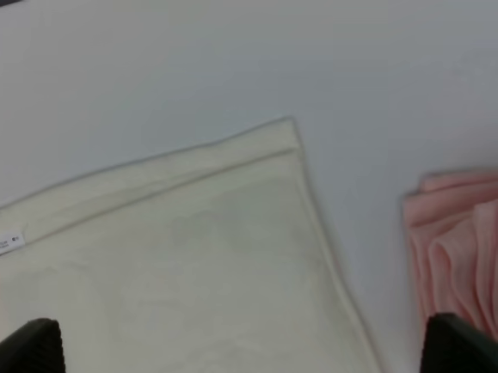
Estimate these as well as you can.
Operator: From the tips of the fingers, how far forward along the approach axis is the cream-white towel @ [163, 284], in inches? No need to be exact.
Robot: about 7 in
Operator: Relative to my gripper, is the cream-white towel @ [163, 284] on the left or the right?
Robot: left
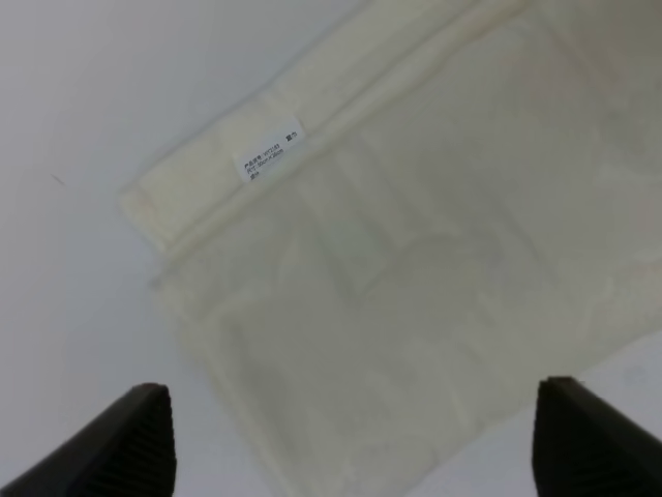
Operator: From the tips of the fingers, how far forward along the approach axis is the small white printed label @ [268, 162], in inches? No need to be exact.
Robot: about 5 in
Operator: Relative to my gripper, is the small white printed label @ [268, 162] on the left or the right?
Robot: left
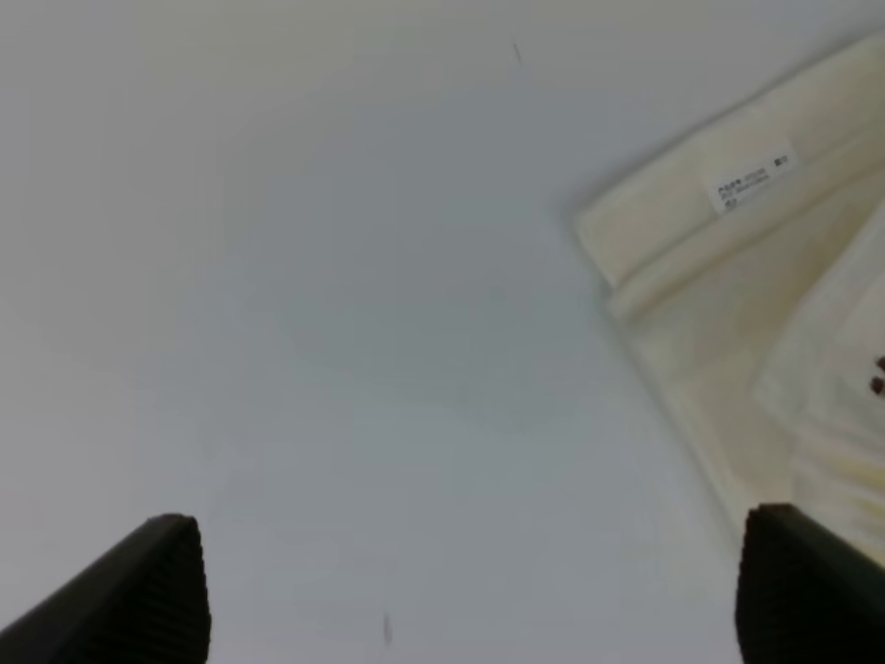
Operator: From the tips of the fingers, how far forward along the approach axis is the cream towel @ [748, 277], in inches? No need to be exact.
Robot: about 6 in
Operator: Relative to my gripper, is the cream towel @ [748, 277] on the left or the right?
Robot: right
